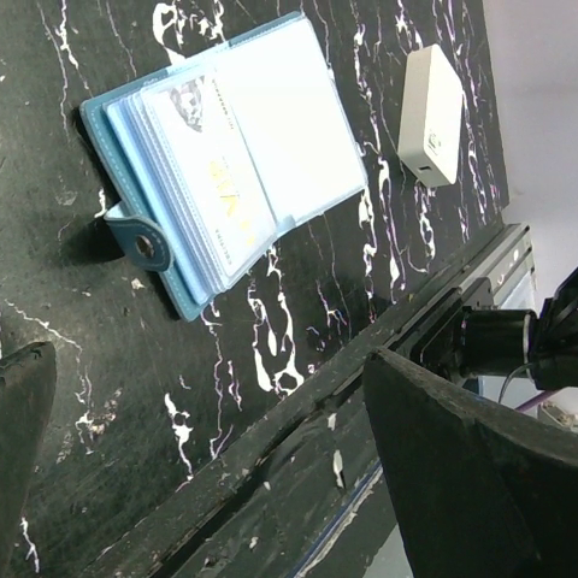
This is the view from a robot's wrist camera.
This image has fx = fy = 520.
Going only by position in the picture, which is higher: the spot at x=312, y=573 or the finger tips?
the finger tips
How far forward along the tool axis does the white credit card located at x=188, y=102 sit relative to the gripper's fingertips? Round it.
roughly 13 centimeters
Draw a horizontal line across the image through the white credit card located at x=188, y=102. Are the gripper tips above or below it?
below
